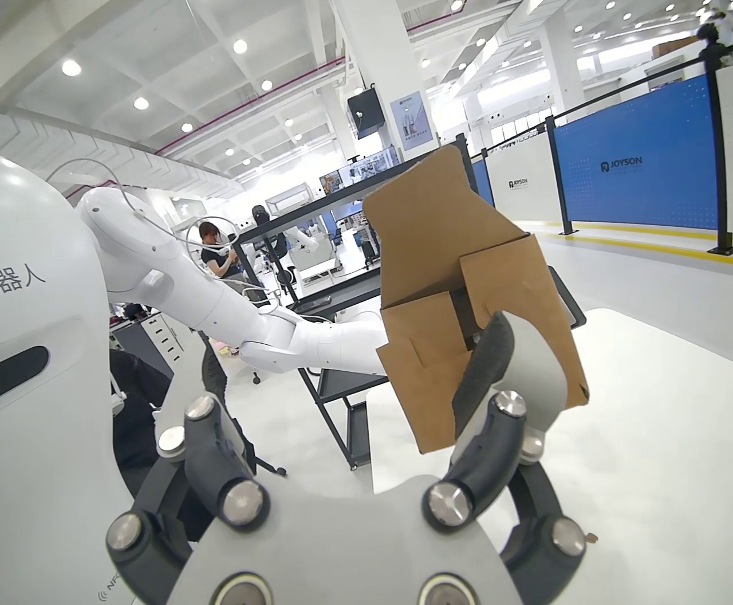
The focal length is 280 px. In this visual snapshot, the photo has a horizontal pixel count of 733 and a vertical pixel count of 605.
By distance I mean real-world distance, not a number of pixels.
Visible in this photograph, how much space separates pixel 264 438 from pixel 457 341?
1.606 meters

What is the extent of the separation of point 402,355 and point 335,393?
2.978 feet

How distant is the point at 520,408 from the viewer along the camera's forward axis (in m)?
0.071

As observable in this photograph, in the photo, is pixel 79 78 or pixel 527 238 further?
pixel 79 78

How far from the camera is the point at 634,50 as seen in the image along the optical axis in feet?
11.814

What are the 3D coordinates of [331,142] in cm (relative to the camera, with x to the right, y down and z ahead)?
(-51.2, -300.3, 540.3)

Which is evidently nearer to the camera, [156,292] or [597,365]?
[156,292]

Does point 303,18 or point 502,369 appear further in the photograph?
point 303,18

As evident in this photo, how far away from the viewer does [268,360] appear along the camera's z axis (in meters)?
0.475

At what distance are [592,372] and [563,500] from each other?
243 mm

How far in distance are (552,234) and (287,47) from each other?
4.956 m

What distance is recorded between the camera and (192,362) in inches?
3.94

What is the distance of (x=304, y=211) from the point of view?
851mm

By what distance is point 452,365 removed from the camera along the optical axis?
139 millimetres

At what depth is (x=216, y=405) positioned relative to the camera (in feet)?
0.275

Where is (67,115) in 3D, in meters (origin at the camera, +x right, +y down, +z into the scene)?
(-4.357, -2.716, 3.771)

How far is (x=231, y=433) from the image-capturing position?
0.081m
